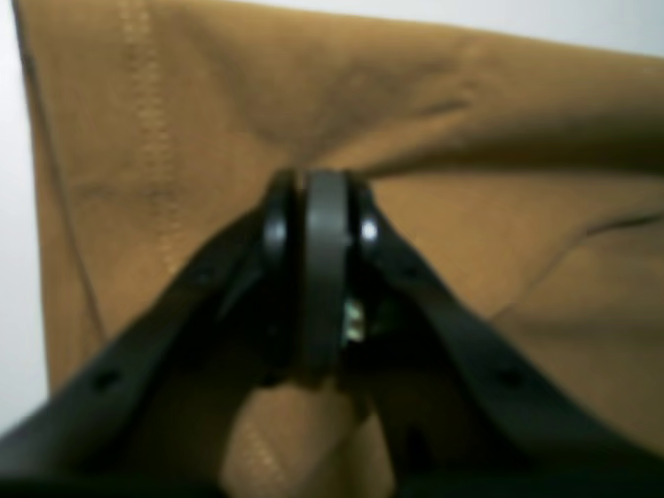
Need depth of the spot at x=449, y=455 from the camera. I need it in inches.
approx. 2.8 in
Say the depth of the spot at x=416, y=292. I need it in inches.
approx. 3.3 in
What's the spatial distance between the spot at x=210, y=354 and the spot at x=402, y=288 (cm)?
approx. 3.5 cm
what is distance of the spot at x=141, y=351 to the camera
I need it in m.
approx. 0.068 m
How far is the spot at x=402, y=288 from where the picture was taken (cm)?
approx. 8.5 cm
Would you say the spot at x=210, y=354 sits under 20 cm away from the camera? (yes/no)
yes
